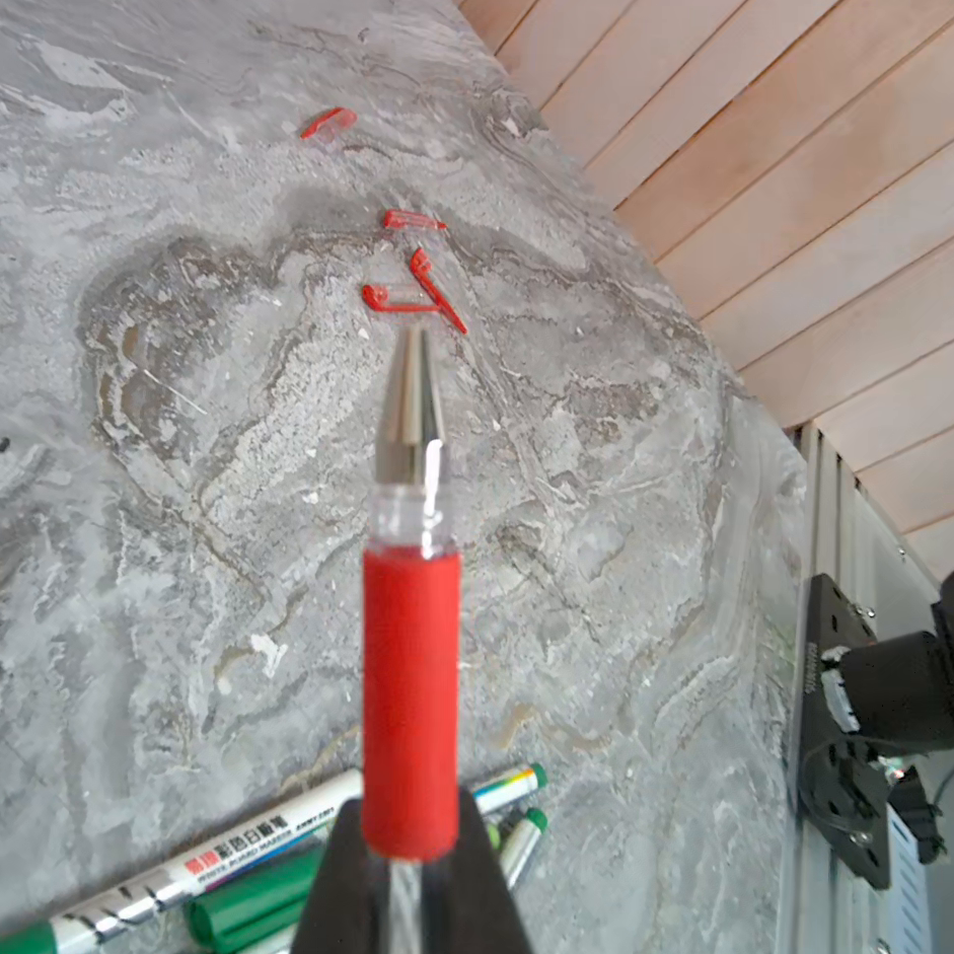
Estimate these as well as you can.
1. Which is closer to the camera if you compare the red grip at pixel (407, 582) and the green cap at pixel (272, 886)?
The red grip.
